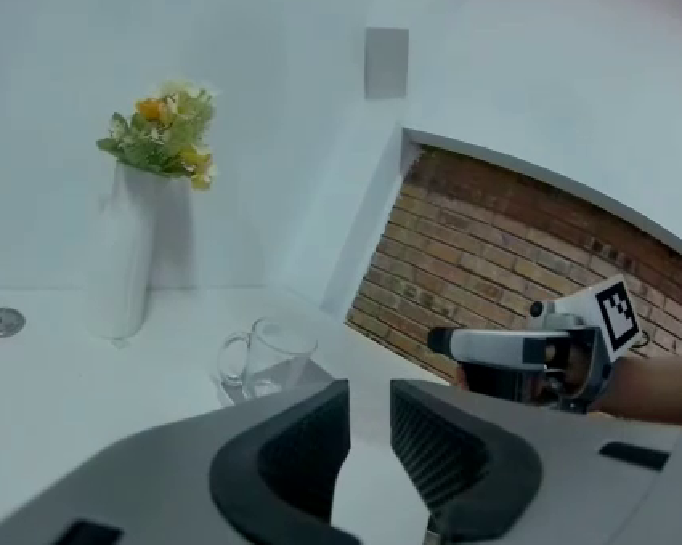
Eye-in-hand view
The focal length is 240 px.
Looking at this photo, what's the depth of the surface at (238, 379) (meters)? I'd say 0.307 meters.
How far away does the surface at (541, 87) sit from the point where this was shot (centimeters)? Around 49.2 centimeters.
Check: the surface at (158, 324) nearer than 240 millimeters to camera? No
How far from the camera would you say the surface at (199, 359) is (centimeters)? Around 33.8 centimeters.
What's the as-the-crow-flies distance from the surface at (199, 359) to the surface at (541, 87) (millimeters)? Roughly 1110 millimeters.
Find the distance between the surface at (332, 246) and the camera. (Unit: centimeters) I'd estimate 74.3 centimeters.
